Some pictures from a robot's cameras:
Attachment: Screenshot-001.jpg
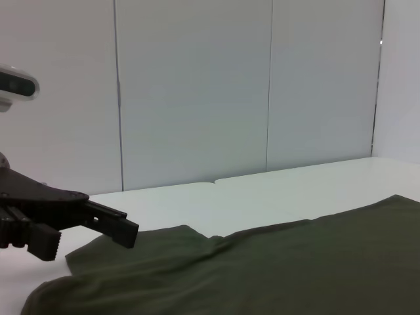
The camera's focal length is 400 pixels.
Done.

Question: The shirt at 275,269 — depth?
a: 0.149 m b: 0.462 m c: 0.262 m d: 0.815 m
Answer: b: 0.462 m

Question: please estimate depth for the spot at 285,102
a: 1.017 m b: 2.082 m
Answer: a: 1.017 m

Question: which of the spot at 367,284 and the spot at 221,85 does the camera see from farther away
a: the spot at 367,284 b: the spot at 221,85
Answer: b: the spot at 221,85

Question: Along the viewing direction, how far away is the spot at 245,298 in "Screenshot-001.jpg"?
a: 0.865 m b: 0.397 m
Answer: b: 0.397 m

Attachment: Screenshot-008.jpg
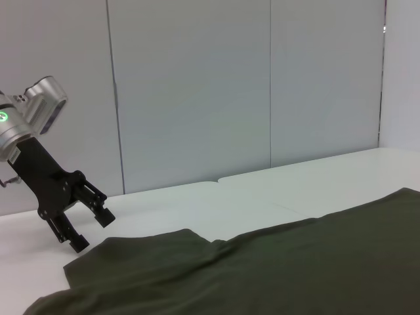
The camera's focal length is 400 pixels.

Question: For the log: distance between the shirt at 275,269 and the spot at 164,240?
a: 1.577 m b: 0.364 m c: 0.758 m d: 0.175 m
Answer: d: 0.175 m

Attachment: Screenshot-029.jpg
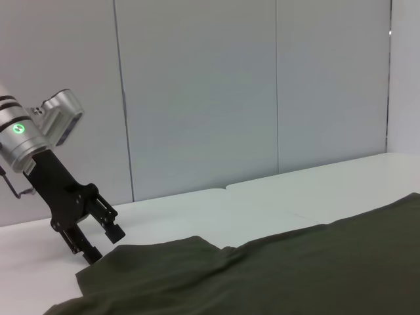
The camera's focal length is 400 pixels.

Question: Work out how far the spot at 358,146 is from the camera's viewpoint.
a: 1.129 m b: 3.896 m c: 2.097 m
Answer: a: 1.129 m

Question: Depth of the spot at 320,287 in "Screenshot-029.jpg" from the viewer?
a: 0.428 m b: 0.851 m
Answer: a: 0.428 m

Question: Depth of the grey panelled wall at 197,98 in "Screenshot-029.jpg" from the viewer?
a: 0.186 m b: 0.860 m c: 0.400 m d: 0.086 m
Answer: b: 0.860 m

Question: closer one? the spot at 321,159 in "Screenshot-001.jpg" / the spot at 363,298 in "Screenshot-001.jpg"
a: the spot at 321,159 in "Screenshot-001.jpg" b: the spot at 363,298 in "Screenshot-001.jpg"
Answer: b: the spot at 363,298 in "Screenshot-001.jpg"

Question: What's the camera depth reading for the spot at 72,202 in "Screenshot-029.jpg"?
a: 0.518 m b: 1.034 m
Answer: a: 0.518 m

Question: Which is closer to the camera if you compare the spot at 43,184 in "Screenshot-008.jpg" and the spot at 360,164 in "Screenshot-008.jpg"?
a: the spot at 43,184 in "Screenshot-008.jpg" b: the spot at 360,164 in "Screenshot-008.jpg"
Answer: a: the spot at 43,184 in "Screenshot-008.jpg"

